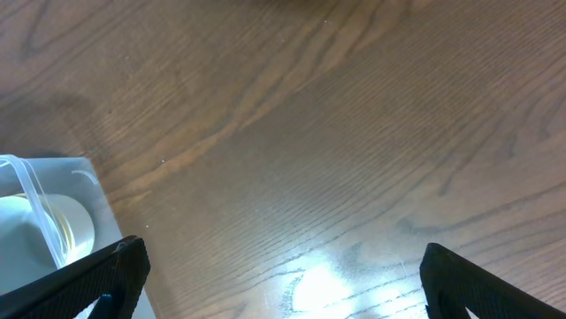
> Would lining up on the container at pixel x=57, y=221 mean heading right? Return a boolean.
False
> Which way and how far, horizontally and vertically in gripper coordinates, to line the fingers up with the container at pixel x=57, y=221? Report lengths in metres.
0.218 m to the left, then 0.100 m down
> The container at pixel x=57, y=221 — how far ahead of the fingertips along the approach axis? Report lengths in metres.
About 0.153 m
